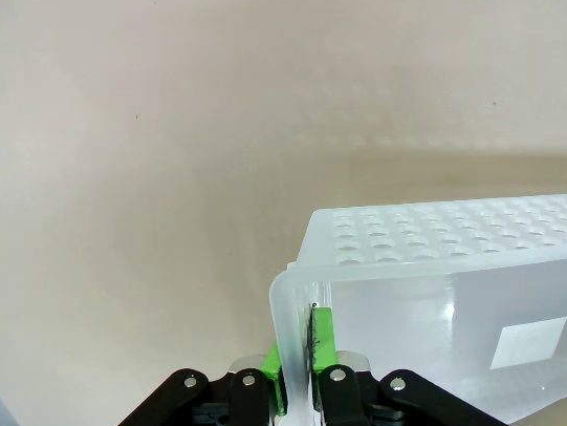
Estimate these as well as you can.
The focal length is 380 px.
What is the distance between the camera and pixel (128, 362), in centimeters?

26.5

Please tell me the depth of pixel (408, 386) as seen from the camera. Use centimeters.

8.9

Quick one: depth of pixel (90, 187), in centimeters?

21.0

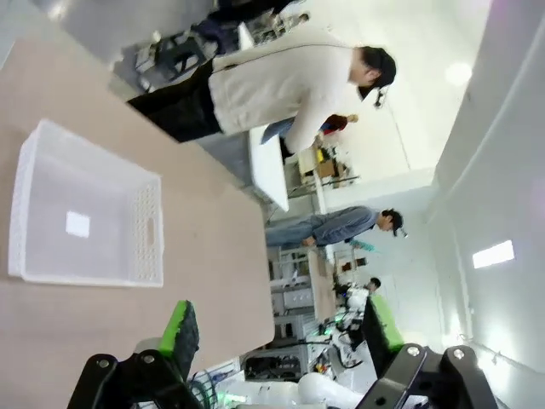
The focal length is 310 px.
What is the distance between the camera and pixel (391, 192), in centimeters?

423.1

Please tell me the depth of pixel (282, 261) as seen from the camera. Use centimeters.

333.4

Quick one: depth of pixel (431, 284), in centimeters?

421.5

